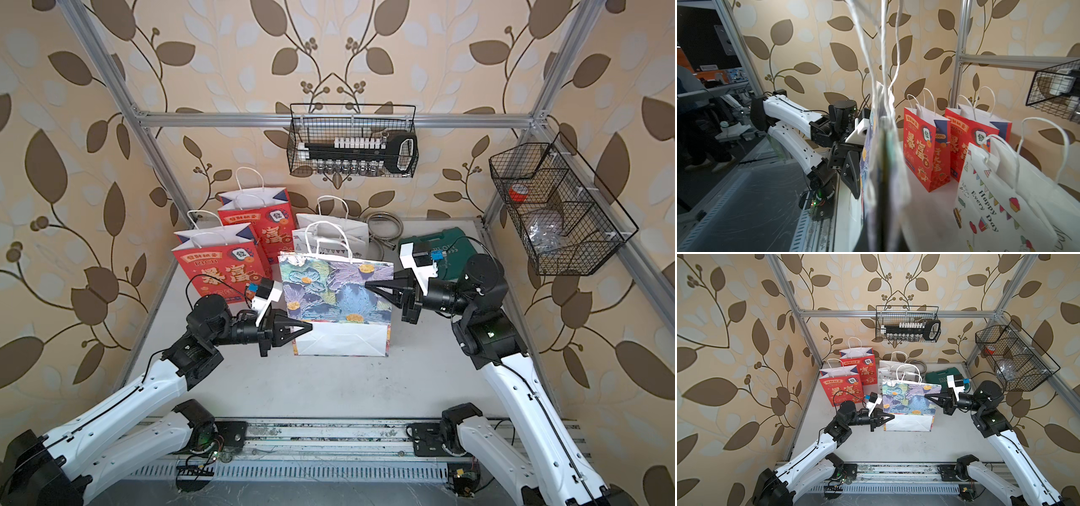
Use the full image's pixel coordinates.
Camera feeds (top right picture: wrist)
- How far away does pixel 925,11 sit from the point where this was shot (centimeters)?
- 67.7 centimeters
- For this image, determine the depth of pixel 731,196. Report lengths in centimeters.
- 63.2 centimeters
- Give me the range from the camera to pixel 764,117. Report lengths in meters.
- 0.444 meters
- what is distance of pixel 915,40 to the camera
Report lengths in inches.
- 28.3 inches
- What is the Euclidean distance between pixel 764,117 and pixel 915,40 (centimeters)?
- 71.3 centimeters
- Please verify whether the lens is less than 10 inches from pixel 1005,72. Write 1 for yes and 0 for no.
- 0
